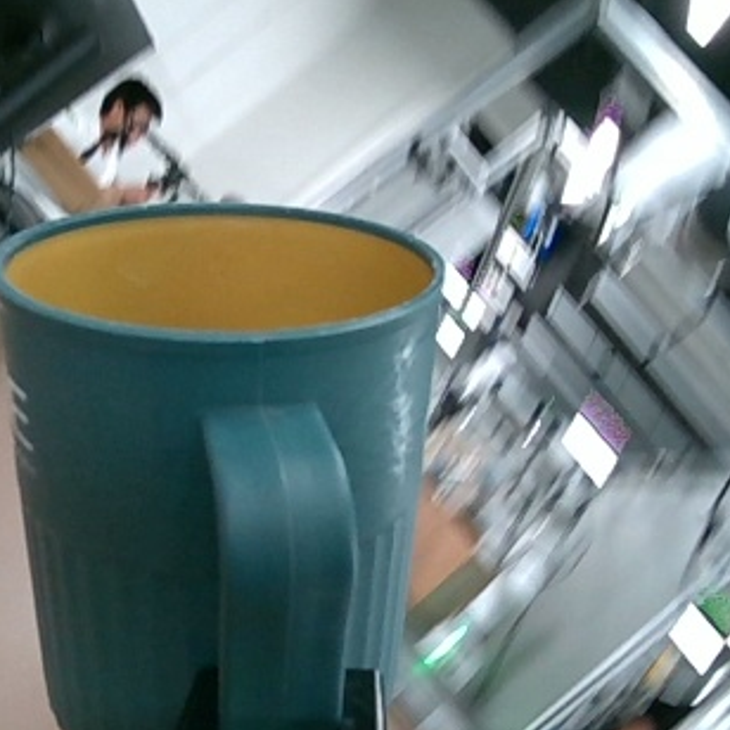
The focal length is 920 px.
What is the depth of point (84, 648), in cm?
16.1
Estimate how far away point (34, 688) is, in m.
0.59
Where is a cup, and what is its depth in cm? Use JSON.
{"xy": [219, 363], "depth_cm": 12.9}
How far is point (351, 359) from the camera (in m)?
0.13
